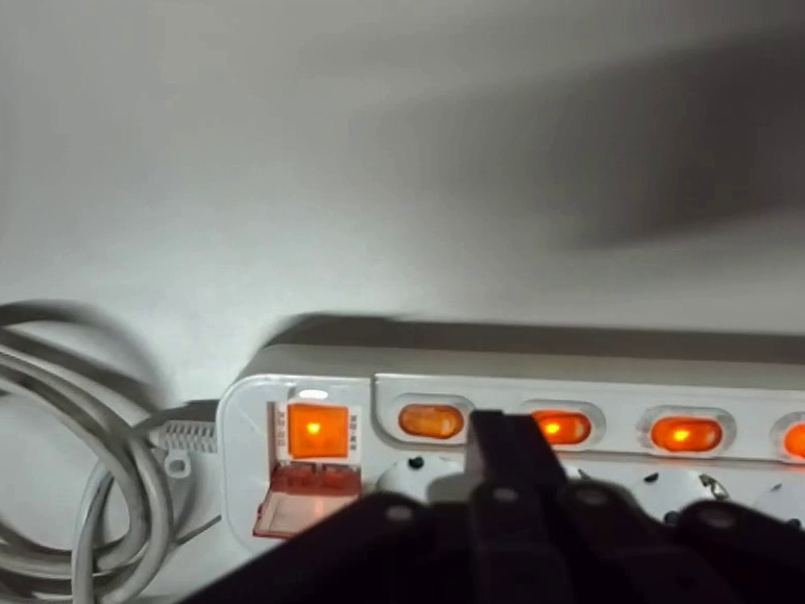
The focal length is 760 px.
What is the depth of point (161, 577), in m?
0.333
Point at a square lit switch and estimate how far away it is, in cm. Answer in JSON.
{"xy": [318, 429], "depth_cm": 26.8}
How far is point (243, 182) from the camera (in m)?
0.278
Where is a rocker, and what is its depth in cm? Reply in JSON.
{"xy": [432, 419], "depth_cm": 26.1}
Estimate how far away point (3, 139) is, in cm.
28.2
